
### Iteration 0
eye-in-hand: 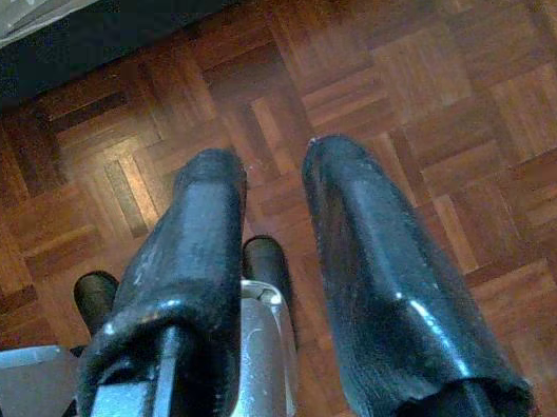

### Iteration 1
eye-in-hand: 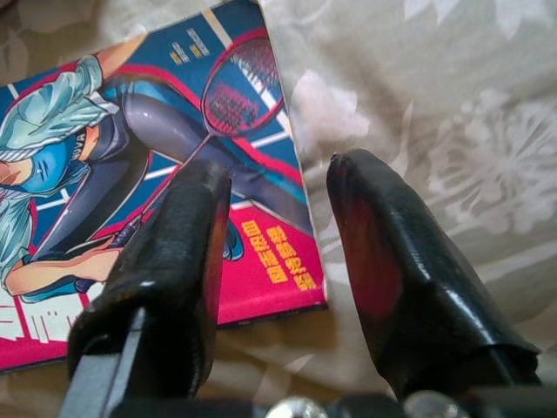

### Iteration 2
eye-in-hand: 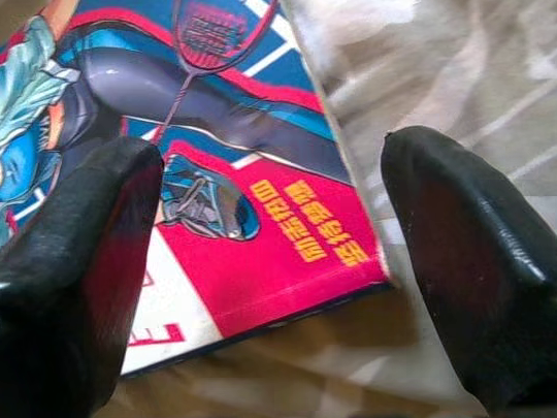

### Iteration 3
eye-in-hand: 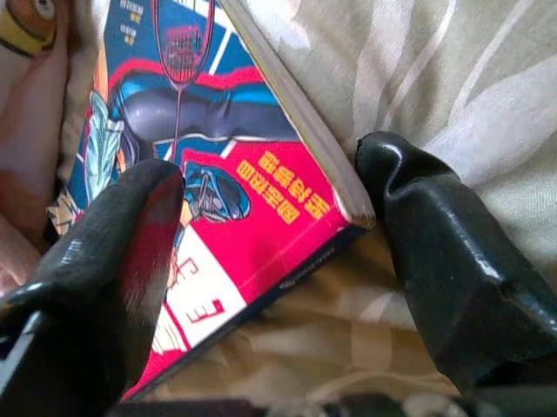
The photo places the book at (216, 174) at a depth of 11.6 cm.
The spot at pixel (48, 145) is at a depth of 25.8 cm.
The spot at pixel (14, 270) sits 24.3 cm from the camera.
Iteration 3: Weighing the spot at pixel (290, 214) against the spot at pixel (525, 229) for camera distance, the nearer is the spot at pixel (525, 229).
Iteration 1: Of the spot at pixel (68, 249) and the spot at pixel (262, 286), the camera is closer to the spot at pixel (262, 286).
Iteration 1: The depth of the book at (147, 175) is 15.8 cm.
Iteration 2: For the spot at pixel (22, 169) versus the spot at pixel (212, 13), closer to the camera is the spot at pixel (212, 13).
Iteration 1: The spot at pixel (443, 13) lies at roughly 16.1 cm from the camera.
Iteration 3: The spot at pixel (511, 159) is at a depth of 7.1 cm.
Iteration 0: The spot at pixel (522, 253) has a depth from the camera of 71.7 cm.
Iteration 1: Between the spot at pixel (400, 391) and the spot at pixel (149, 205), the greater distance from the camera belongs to the spot at pixel (149, 205).
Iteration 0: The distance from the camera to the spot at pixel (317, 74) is 68.9 cm.
